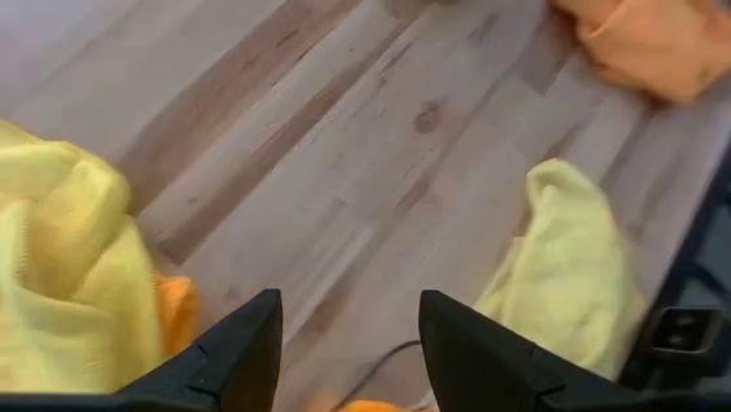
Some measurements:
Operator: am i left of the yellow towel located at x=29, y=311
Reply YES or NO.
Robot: NO.
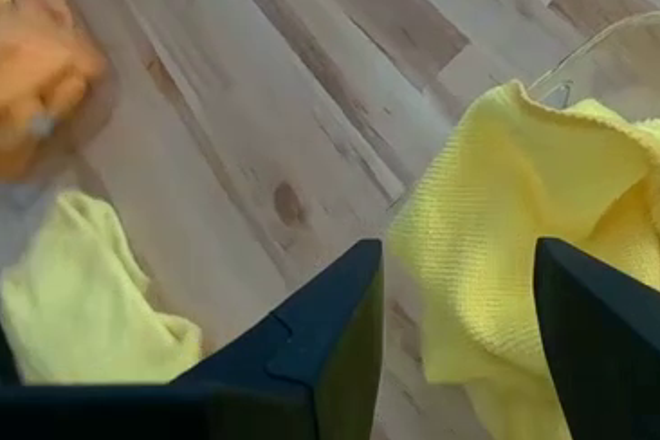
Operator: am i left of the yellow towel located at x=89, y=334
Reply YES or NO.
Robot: NO.
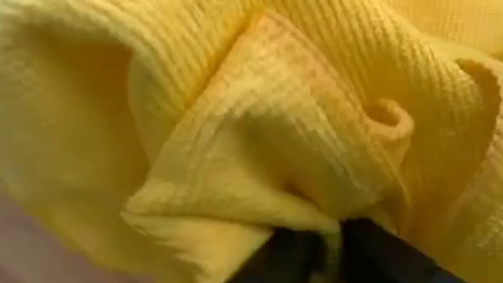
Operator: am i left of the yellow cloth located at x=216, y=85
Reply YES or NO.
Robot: NO.
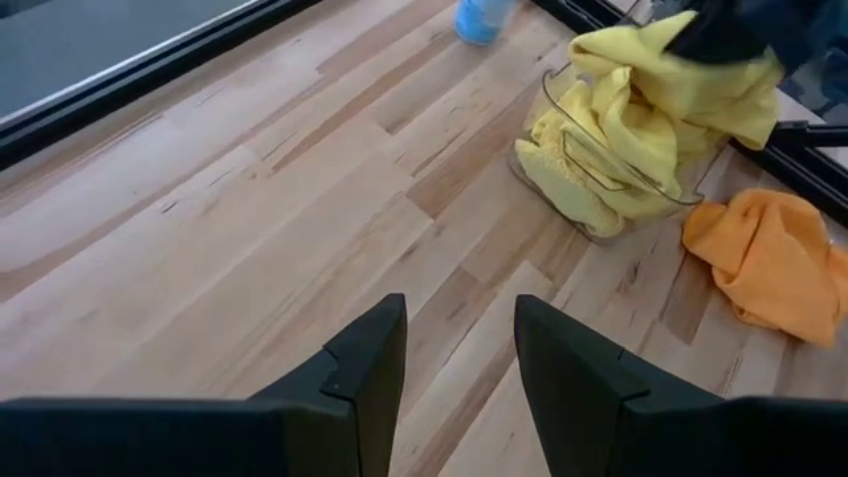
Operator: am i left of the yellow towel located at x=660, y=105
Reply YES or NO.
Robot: YES.
